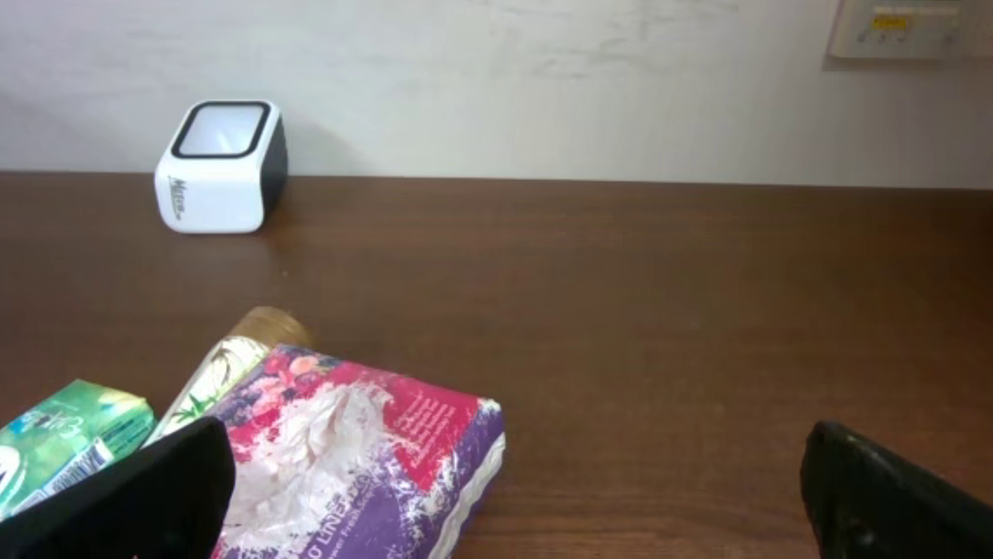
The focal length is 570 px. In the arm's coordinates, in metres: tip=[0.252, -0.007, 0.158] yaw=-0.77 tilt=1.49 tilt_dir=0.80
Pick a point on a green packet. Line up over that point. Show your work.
Green packet: at (84, 429)
Going straight down, the gripper lands: below the image
Error right in the image ≈ -0.205 m
Error up in the image ≈ 0.126 m
Image right, in the arm's axes = (cos(yaw), sin(yaw)) = (cos(-0.77), sin(-0.77)) = (0.718, -0.696)
Image up, in the arm's axes = (-sin(yaw), cos(yaw)) = (0.696, 0.718)
Move = error right · image right + error up · image up = -0.205 · (0.718, -0.696) + 0.126 · (0.696, 0.718) = (-0.059, 0.233) m
Goal = tip + move = (0.252, -0.007) + (-0.059, 0.233) = (0.193, 0.226) m
Distance to move = √((-0.059)² + 0.233²) = 0.240 m
Lined up already (within 0.02 m)? 0.240 ≥ 0.02, so no
